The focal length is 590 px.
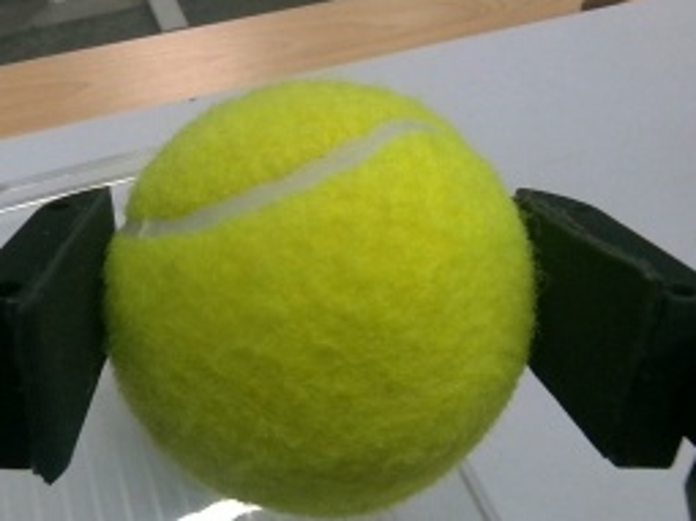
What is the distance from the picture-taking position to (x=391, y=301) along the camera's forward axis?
0.062 meters

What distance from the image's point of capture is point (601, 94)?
1.302 feet

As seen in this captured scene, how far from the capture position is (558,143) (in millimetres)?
363

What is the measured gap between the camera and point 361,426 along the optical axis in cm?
6.5

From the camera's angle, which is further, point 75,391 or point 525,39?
point 525,39

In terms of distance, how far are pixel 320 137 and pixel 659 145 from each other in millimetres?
359

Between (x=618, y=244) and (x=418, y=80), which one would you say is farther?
(x=418, y=80)

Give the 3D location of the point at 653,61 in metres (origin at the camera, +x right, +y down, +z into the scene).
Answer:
(0.201, -0.132, 0.425)

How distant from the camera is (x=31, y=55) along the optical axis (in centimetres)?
141.6

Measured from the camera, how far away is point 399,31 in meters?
0.458

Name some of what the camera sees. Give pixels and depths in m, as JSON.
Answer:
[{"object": "yellow-green tennis ball", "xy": [320, 293], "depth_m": 0.060}]

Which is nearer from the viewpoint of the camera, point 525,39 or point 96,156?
point 96,156

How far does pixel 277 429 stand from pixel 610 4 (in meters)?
0.546

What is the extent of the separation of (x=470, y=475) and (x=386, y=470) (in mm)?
180

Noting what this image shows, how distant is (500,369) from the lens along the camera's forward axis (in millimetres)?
73

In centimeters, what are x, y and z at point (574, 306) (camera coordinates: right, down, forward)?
(3.3, 0.7, 9.3)

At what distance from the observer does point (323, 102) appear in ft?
0.233

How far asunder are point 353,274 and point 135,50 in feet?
1.327
